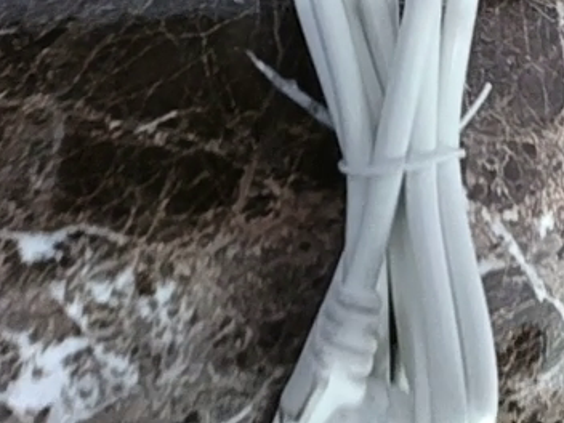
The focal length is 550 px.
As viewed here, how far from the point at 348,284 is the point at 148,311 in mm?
49

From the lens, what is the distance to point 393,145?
4.34 inches

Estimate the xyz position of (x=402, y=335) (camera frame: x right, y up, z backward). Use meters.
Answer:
(0.027, -0.028, -0.121)

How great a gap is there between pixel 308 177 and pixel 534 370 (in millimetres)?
117

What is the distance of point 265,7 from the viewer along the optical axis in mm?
130

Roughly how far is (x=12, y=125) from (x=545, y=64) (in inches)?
6.36

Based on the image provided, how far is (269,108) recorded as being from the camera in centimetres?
13.4

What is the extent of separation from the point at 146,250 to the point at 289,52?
60mm

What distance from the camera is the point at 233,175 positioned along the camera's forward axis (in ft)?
0.436

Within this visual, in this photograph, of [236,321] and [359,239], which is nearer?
[359,239]

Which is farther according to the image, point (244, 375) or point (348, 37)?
point (244, 375)

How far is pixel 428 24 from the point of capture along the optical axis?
0.335 ft

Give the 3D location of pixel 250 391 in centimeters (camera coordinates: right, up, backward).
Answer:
(-0.8, -4.8, -14.2)

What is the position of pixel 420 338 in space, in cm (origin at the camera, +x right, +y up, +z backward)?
(3.1, -2.8, -11.7)

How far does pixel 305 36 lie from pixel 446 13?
34 mm

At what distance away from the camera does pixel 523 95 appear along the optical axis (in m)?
0.163

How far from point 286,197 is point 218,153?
2.1 centimetres

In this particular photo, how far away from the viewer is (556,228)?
17.6 centimetres

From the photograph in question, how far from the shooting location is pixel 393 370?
12.8cm

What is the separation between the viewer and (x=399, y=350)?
12.4cm

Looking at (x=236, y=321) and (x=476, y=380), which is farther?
(x=236, y=321)
